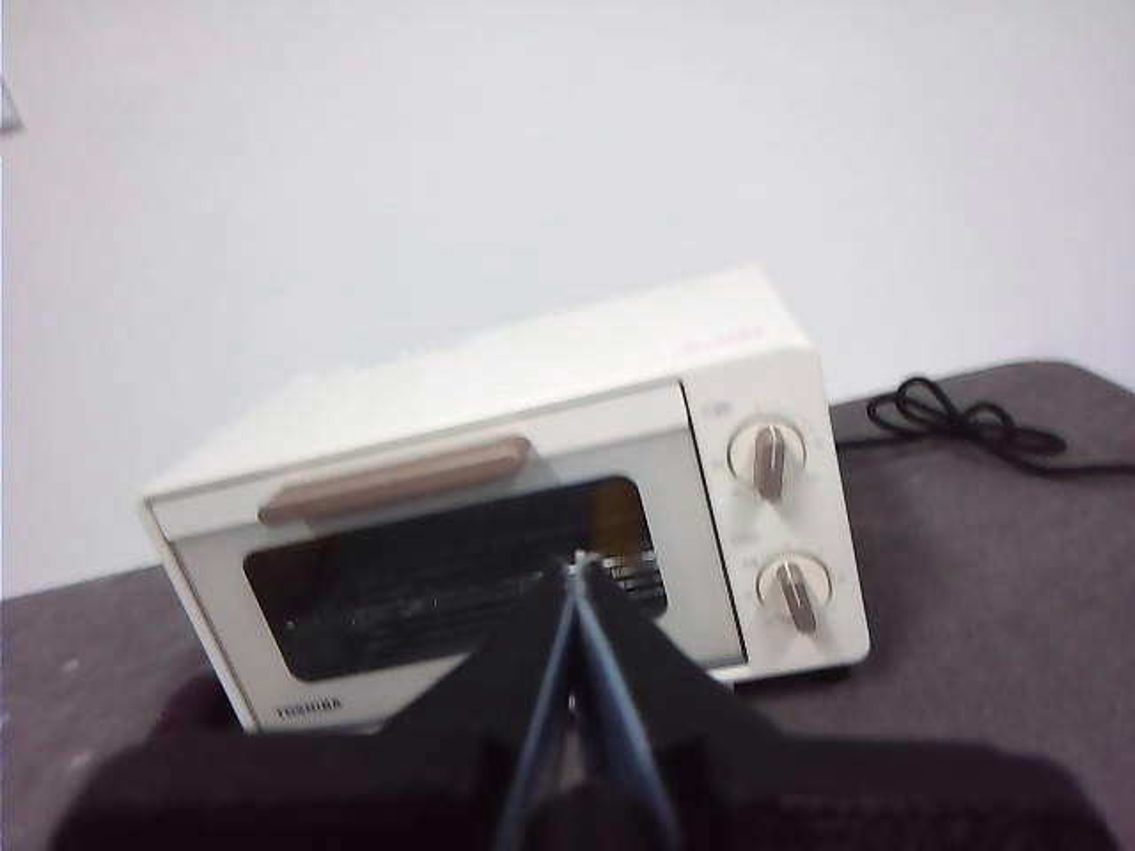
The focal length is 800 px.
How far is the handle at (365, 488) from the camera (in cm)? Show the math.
True span ≈ 13.6 cm
Edge pixels: (259, 511), (528, 453)
Span in pixels = sqrt((528 - 259)^2 + (511 - 453)^2) = 275 px
Depth = focal length * true span / span in pixels = 800 * 13.6 / 275 = 39.6 cm
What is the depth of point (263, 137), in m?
0.750
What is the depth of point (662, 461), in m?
0.397
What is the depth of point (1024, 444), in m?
0.647
